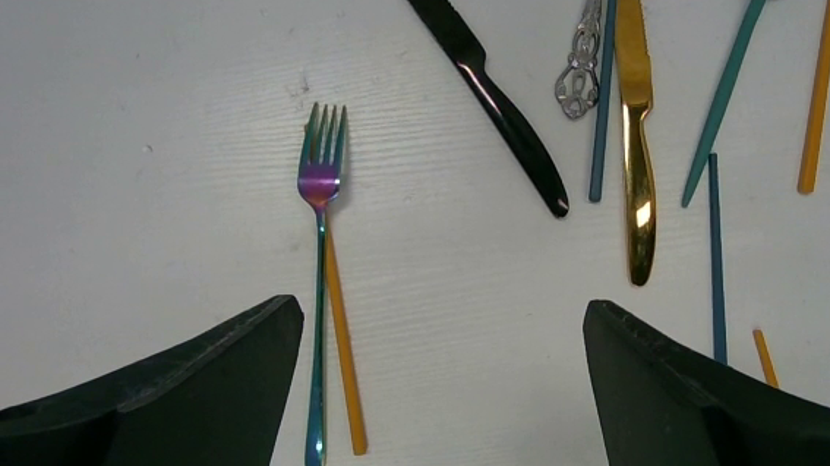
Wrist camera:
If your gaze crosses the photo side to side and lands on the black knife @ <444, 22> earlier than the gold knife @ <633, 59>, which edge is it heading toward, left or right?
right
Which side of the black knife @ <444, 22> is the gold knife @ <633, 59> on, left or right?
right
